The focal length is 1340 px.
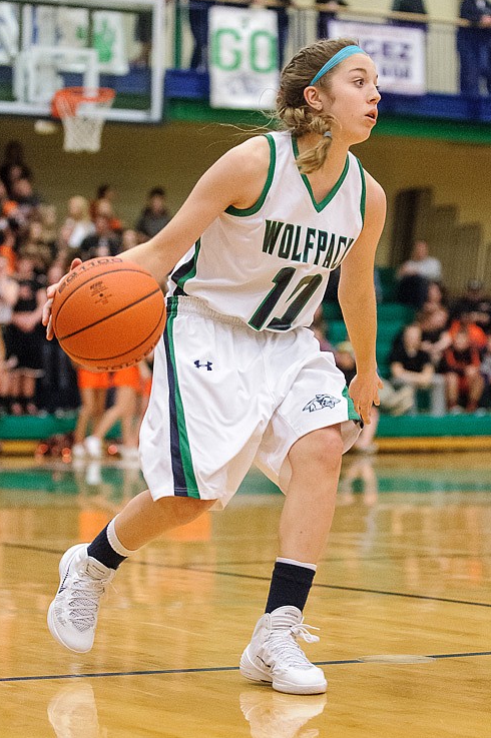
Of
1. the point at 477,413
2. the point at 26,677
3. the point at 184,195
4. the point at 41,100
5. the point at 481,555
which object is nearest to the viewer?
the point at 26,677

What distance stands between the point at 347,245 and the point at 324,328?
38.1 ft

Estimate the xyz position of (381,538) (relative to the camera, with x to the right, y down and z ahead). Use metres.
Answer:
(0.70, 0.87, 6.86)

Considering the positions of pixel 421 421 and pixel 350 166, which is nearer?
pixel 350 166

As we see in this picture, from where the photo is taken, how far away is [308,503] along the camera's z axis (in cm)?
355

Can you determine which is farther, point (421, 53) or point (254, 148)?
point (421, 53)

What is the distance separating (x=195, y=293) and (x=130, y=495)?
547 centimetres

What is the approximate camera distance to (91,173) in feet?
63.8

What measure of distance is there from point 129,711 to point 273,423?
0.95 meters

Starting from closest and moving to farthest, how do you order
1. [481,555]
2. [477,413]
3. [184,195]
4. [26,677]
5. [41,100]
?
[26,677] < [481,555] < [41,100] < [477,413] < [184,195]

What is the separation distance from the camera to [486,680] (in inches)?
135

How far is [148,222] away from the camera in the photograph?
1600 centimetres

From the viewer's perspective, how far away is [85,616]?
12.3 feet

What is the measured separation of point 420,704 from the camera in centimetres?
314

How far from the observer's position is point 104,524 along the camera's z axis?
714cm

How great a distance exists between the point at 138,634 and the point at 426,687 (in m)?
1.08

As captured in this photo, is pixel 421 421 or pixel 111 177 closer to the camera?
pixel 421 421

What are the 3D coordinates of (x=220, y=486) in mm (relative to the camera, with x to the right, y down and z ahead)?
(-65, 310, 3549)

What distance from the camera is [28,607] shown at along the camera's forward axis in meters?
4.59

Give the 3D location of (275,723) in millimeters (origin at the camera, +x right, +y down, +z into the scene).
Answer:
(65, 784, 2961)

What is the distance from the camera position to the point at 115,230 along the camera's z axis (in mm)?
15026

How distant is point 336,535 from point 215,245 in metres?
3.48

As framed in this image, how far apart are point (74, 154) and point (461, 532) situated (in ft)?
43.5
